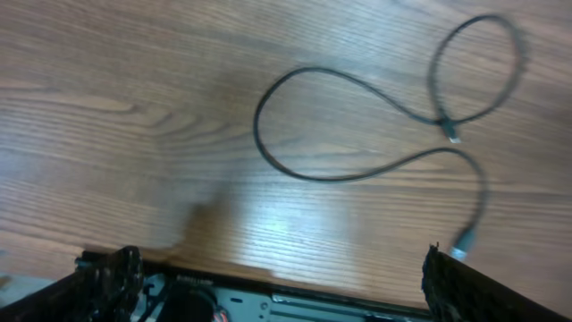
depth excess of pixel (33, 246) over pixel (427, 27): 9 cm
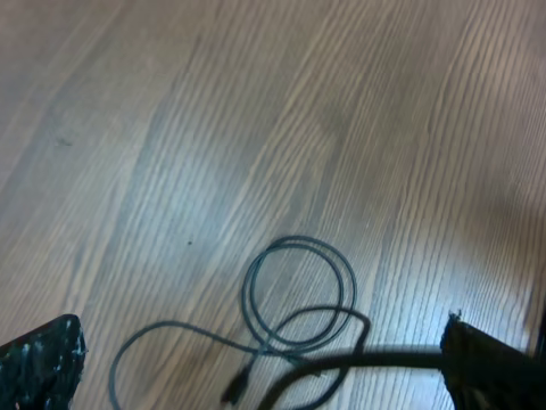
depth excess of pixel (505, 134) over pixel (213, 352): 9 cm
